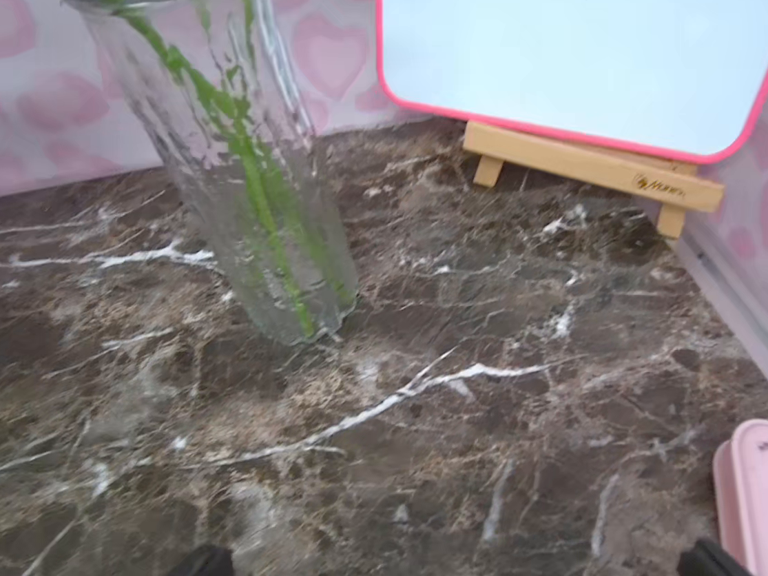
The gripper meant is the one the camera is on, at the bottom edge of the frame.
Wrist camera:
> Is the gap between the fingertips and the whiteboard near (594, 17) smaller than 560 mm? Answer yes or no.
yes
